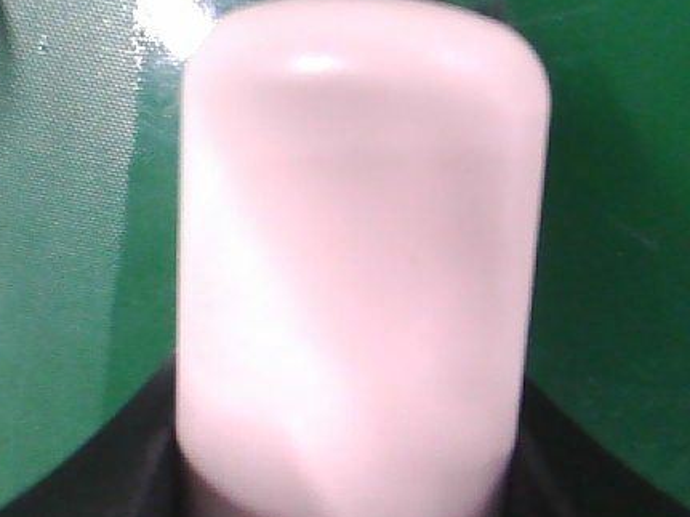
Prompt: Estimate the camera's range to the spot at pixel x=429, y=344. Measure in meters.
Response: about 0.094 m

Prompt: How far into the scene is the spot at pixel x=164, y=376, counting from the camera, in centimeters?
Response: about 11.3 cm

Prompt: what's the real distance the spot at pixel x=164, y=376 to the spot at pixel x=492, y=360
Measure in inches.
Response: about 1.8 in

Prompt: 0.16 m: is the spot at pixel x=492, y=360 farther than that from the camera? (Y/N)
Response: N

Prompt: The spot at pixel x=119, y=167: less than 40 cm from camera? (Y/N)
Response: Y

